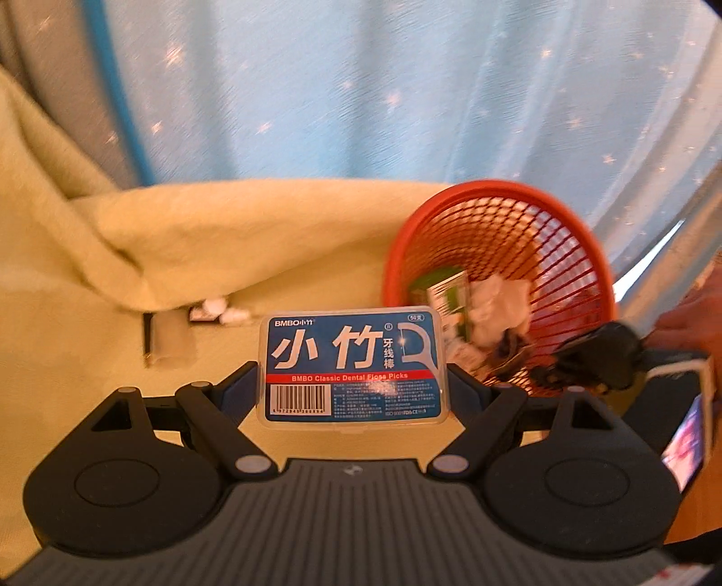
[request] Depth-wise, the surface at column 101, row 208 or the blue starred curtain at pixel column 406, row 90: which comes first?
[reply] The surface at column 101, row 208, by the look of it.
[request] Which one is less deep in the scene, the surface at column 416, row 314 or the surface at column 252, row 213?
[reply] The surface at column 416, row 314 sits closer.
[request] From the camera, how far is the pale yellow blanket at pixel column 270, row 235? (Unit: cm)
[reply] It's roughly 29.3 centimeters from the lens.
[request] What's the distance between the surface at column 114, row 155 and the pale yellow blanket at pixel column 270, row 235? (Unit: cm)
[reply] Best guess: 23.6 centimeters.
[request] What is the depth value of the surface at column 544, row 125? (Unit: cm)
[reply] Looks like 40.6 centimeters.
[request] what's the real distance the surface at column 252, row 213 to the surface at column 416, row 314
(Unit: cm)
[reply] About 20.9 centimeters, straight-line.
